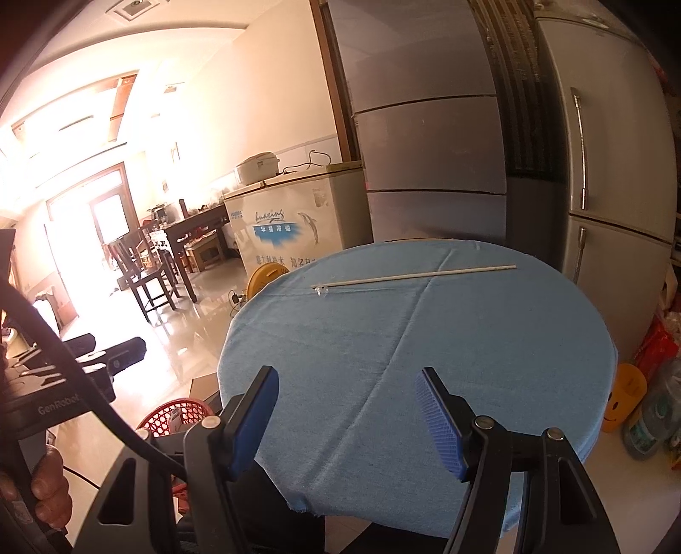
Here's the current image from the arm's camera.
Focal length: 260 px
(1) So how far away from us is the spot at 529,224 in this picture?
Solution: That's 45.4 inches.
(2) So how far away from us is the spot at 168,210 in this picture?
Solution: That's 157.7 inches.
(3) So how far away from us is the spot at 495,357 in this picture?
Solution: That's 14.1 inches.
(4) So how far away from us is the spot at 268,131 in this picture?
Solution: That's 76.8 inches.
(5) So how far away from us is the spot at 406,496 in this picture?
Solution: That's 8.5 inches.
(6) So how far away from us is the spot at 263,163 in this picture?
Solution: That's 60.2 inches.
